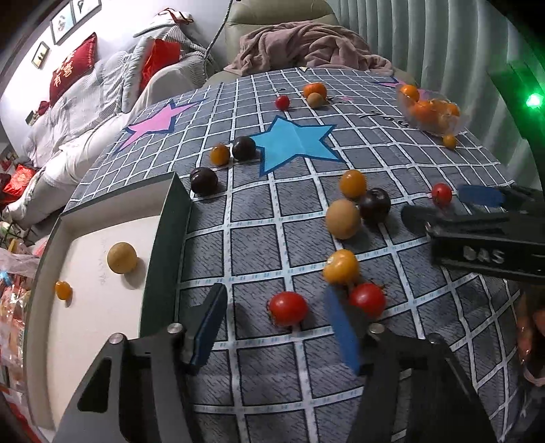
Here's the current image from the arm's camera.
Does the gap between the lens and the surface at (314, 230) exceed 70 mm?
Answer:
Yes.
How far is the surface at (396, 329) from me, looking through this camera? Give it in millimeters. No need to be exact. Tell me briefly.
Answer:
Close to 103 mm.
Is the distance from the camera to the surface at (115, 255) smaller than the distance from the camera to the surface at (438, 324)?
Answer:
No.
